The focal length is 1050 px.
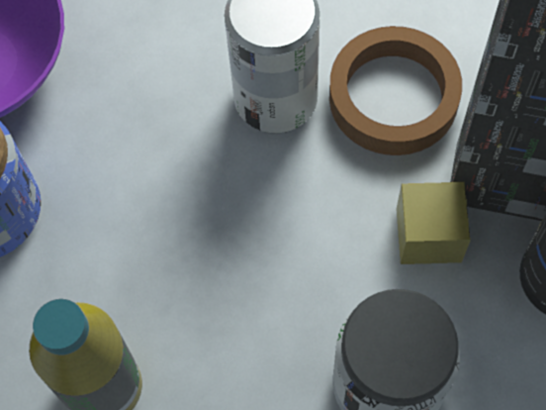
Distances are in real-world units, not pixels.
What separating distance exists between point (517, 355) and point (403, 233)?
118 millimetres

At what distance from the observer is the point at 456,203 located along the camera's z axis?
2.434 ft

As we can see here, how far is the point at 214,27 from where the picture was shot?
859 mm

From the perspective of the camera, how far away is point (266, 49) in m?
0.71

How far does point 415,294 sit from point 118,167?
27.1 centimetres

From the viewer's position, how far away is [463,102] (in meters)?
0.83

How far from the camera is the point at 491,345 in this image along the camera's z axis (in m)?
0.75

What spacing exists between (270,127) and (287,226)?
0.08 meters

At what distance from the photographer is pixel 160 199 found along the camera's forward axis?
0.80 meters

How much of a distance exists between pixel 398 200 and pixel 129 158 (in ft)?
0.69

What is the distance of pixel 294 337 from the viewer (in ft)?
2.47

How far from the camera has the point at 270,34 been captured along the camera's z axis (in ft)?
2.33

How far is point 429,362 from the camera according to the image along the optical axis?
641 millimetres

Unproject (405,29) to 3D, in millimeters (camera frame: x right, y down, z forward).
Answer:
(104, -138, 826)

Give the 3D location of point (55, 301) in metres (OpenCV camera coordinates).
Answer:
(-0.126, 0.056, 0.613)

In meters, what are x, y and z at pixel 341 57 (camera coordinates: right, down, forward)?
(0.054, -0.114, 0.817)
